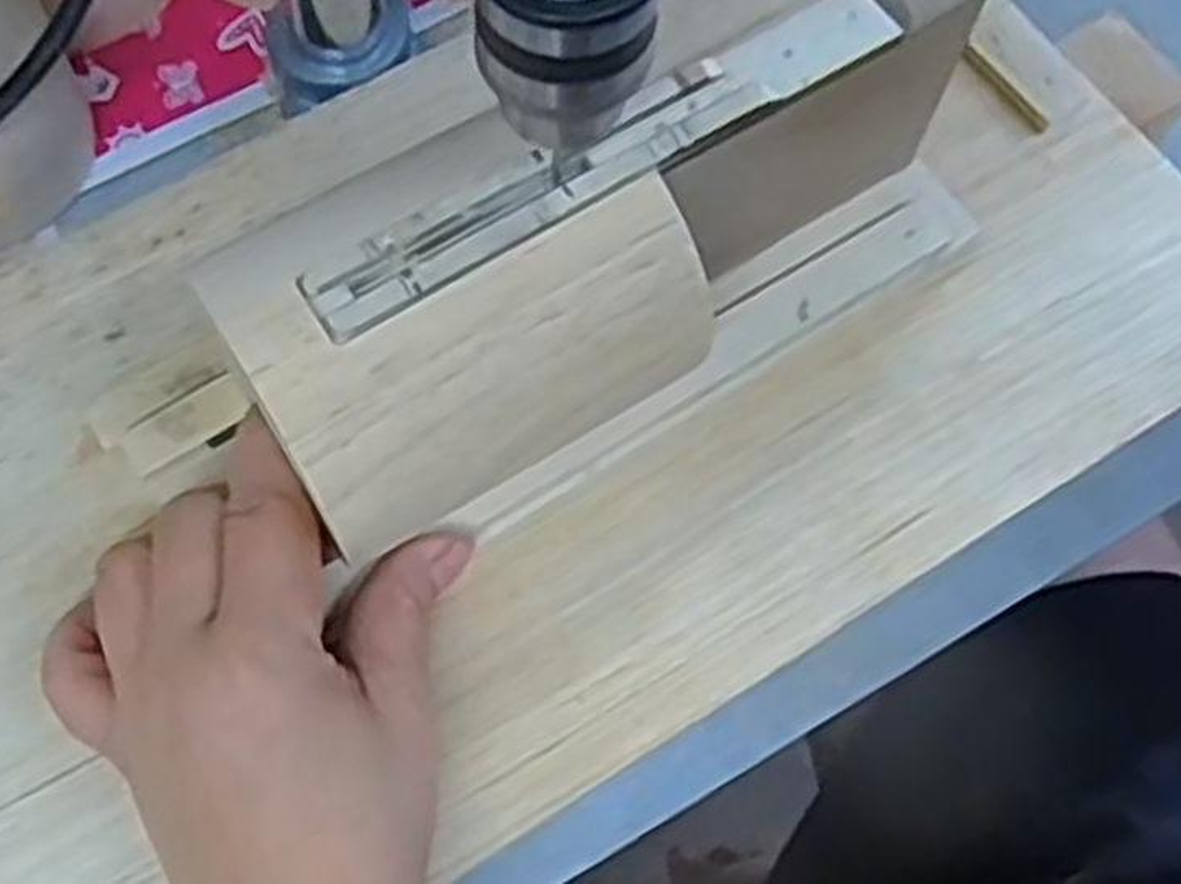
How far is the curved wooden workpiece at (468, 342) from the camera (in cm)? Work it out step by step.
Endpoints: (265, 418), (671, 192)
Physical size ≈ 10.3 cm
Apparent size = √((671 - 265)² + (418 - 192)²) = 465 px
Focal length ≈ 1300 px
Depth = focal length × physical size / apparent size = 1300 × 10.3 / 465 = 28.8 cm
